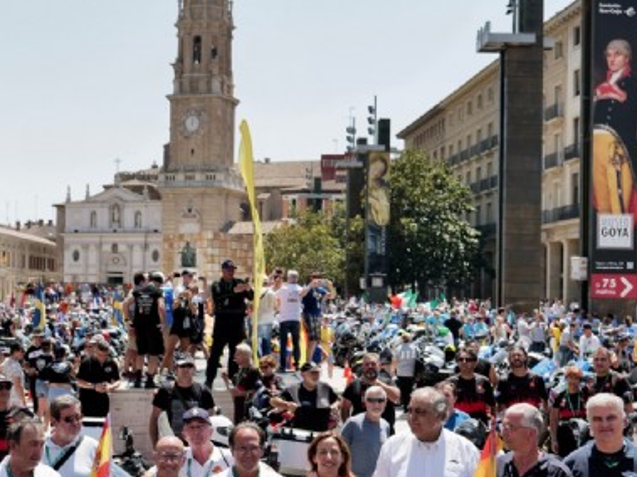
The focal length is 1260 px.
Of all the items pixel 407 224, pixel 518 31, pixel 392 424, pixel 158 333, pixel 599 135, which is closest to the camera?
pixel 392 424

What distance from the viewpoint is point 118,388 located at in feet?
49.8

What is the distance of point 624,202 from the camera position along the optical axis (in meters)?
28.6

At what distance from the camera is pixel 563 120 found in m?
65.5

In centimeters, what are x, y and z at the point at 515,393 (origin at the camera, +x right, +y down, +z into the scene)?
(203, 161, 1313)

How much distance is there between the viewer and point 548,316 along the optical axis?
3516cm

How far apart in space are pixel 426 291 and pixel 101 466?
63.6m

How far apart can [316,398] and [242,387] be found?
6.48ft

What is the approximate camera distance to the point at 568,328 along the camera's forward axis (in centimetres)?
2652

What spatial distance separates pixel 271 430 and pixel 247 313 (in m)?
5.13

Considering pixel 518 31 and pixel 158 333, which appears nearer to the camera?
pixel 158 333

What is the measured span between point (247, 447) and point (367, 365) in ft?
19.4

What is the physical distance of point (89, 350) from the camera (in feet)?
45.0

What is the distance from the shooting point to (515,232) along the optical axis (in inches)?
1526

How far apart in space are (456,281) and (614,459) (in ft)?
210

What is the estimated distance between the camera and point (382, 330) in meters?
31.3

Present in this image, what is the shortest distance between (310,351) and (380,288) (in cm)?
2936

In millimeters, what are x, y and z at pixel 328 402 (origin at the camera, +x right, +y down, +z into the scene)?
(94, 1534, 11790)

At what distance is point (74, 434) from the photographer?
8.12 meters

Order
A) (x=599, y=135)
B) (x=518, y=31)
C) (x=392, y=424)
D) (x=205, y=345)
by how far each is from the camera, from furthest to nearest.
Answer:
(x=518, y=31), (x=599, y=135), (x=205, y=345), (x=392, y=424)

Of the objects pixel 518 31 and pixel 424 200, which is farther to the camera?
pixel 424 200

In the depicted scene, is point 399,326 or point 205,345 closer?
point 205,345

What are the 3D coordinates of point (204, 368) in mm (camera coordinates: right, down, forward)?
(-2033, 2318, 22343)
